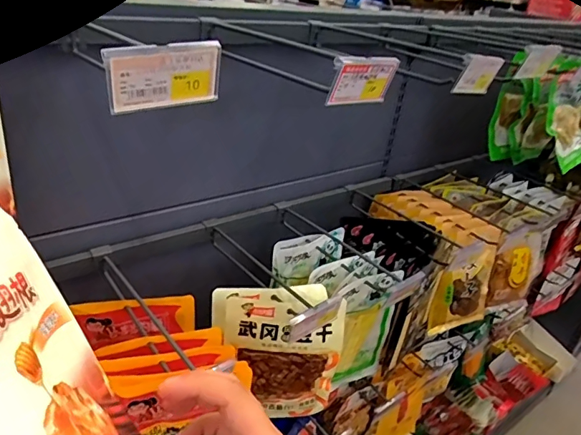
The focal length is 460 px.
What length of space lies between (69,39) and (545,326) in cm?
177.1

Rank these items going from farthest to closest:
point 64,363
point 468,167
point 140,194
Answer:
point 468,167 → point 140,194 → point 64,363

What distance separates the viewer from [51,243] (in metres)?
0.626

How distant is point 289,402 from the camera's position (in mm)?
710

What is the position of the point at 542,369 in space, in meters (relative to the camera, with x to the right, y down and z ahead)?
(0.890, 0.537, 1.609)

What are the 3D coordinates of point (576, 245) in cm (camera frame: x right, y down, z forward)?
(81.4, 8.1, 129.8)

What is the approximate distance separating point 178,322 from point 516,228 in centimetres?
71.6

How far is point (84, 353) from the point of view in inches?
11.96

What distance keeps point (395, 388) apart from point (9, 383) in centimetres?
86.9

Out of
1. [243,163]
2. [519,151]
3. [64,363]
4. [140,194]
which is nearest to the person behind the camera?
[64,363]

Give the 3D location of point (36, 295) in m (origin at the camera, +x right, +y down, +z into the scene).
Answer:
(-0.160, 0.049, 0.286)

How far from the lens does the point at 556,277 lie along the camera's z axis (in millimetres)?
1307

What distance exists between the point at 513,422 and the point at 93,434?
1659 millimetres

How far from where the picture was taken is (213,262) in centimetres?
79.9

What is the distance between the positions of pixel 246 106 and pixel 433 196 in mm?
476

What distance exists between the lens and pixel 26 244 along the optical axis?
29.9 cm

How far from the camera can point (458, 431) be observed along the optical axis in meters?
1.300

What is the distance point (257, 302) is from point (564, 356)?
1492mm

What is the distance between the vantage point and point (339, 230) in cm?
82.5

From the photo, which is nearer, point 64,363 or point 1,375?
point 1,375

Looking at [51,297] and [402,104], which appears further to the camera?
[402,104]

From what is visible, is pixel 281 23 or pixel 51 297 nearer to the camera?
pixel 51 297

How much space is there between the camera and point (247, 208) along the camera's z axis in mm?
815
